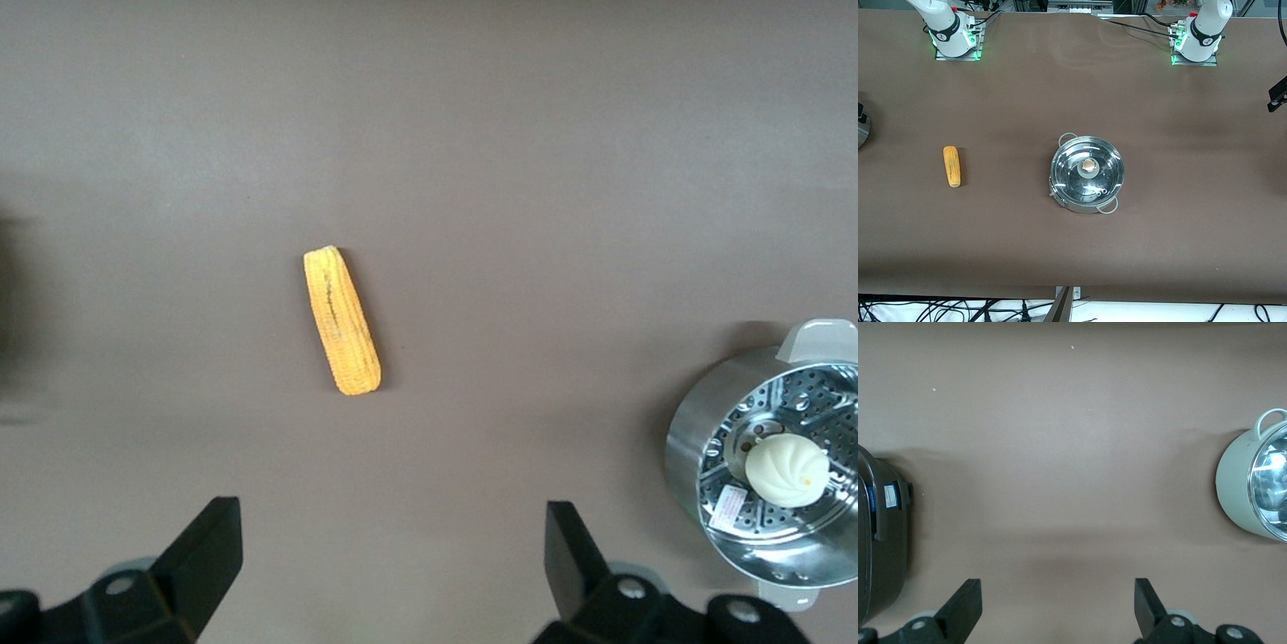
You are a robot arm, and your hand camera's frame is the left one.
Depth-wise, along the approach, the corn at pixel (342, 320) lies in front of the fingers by 0.36 m.
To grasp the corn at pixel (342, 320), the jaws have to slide left.
